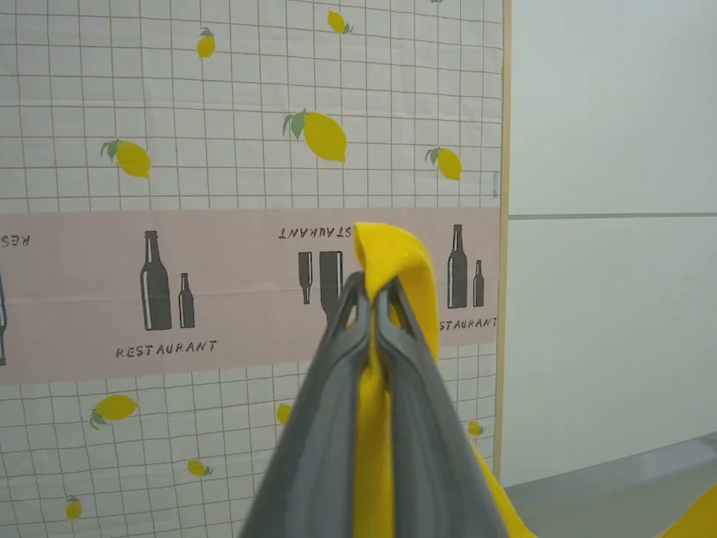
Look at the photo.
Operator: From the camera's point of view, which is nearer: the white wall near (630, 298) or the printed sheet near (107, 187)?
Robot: printed sheet
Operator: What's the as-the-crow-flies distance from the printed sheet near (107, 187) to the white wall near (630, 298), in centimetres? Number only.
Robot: 136.2
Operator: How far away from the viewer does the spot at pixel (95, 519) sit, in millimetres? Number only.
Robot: 672
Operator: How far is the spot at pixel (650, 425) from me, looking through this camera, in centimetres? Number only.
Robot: 118.4
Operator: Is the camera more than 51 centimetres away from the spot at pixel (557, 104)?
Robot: Yes.
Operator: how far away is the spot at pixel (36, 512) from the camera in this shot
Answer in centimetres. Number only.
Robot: 64.6
